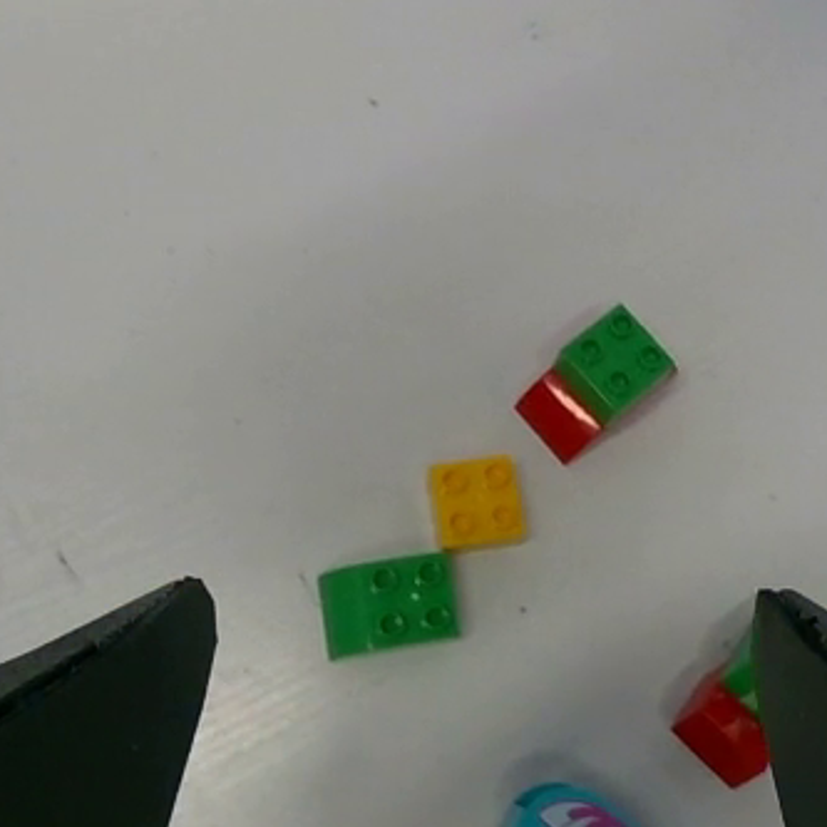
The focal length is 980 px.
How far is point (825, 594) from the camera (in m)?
0.39
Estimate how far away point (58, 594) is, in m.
0.35
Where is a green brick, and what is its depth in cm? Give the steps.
Location: (391, 602)
Edges: (324, 615), (454, 593)
Span in the image = √((454 − 324)² + (615 − 593)²) = 132 px
True span ≈ 4.7 cm
Distance = focal length × true span / span in the image = 980 × 4.7 / 132 = 34.9 cm
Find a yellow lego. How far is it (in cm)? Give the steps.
Location: (480, 510)
Edges: (471, 461), (485, 545)
Span in the image = √((485 − 471)² + (545 − 461)²) = 85 px
True span ≈ 3.2 cm
Distance = focal length × true span / span in the image = 980 × 3.2 / 85 = 36.9 cm
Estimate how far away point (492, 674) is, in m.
0.36
